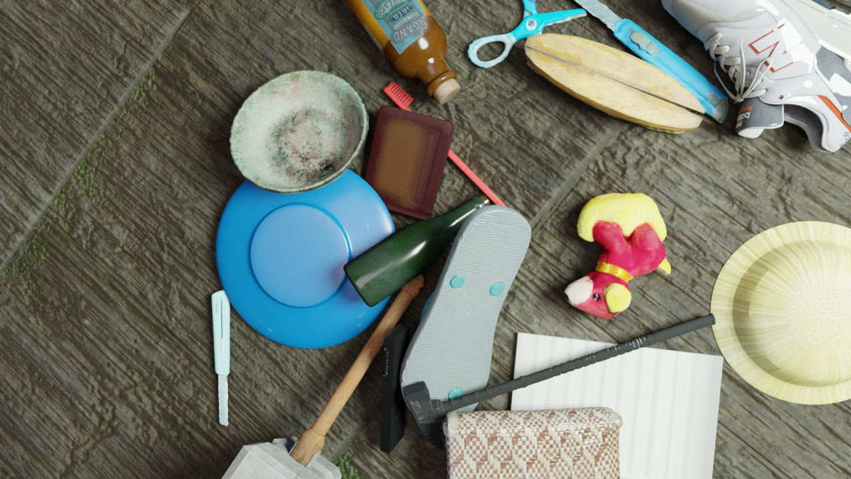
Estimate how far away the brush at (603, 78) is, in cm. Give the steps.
Edges: (528, 38), (699, 124)
Real size across the line of sight ≈ 20.0 cm
Size in pixels = √((699 - 528)² + (124 - 38)²) = 191 px
Focal length ≈ 610 px
Distance from the camera = focal length · real size / size in pixels = 610 · 20.0 / 191 = 63.9 cm
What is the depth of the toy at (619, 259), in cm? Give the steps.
Edges: (613, 192), (612, 317)
Real size across the line of sight ≈ 12.9 cm
Size in pixels = √((613 - 612)² + (317 - 192)²) = 125 px
Distance from the camera = focal length · real size / size in pixels = 610 · 12.9 / 125 = 63.0 cm
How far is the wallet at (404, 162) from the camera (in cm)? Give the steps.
Edges: (418, 113), (392, 212)
Real size across the line of sight ≈ 11.5 cm
Size in pixels = √((418 - 392)² + (212 - 113)²) = 102 px
Distance from the camera = focal length · real size / size in pixels = 610 · 11.5 / 102 = 68.8 cm
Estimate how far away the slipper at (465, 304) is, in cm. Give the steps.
Edges: (493, 205), (424, 430)
Real size across the line of sight ≈ 24.6 cm
Size in pixels = √((493 - 424)² + (430 - 205)²) = 235 px
Distance from the camera = focal length · real size / size in pixels = 610 · 24.6 / 235 = 63.9 cm
